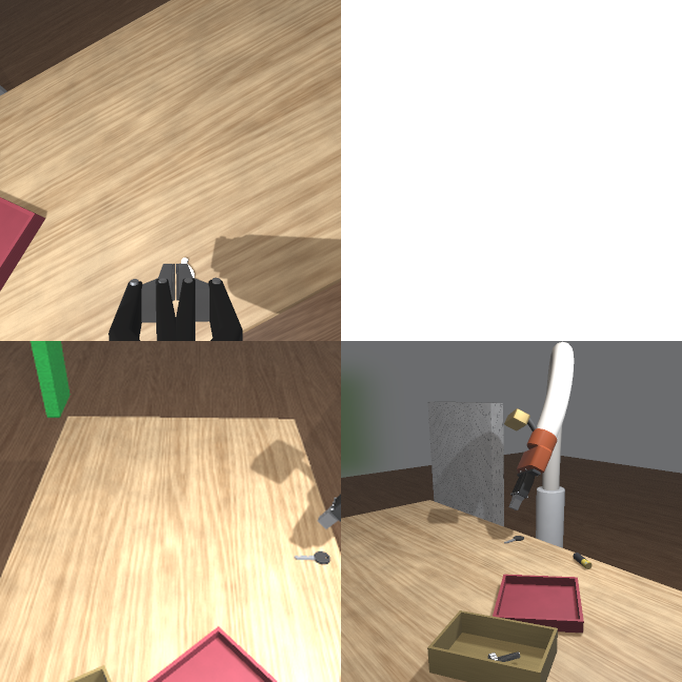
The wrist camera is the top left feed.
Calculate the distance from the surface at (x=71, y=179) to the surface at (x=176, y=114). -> Around 16.3 cm
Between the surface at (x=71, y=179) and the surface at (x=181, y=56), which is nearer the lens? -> The surface at (x=71, y=179)
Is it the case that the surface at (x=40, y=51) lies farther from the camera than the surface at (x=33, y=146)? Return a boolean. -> True
